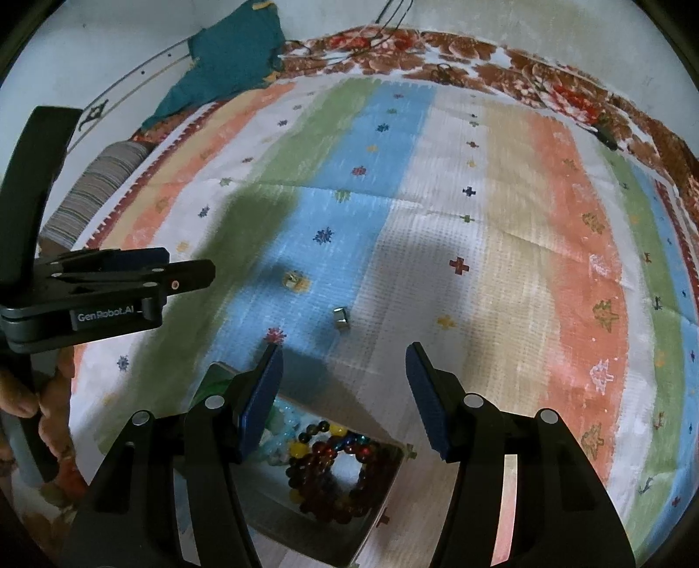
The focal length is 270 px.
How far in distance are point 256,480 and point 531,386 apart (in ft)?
0.813

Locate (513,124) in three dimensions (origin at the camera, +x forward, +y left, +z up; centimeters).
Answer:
(35.6, -30.0, 29.3)

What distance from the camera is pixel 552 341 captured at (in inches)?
7.63

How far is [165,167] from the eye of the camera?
0.436 m

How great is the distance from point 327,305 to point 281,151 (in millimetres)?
274

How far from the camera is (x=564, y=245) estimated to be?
0.768 ft

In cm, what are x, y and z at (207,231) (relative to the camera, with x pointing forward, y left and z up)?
(30.9, 18.2, 7.0)

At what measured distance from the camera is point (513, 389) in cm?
18.4

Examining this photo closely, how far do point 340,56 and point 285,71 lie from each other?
0.167 metres

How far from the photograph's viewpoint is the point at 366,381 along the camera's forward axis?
20.9 centimetres

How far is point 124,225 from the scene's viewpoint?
1.202 ft

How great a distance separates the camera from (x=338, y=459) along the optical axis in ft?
0.579

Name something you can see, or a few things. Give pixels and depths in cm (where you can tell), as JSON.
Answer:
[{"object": "gold ring", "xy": [294, 278]}, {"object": "silver ring", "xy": [341, 316]}, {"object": "metal tray", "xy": [376, 516], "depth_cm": 10.5}]

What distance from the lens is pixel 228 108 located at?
0.513 metres

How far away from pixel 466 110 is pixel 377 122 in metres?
0.178

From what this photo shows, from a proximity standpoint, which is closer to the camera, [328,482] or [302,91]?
[328,482]

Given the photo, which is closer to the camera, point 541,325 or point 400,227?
point 541,325

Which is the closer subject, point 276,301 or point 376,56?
point 276,301
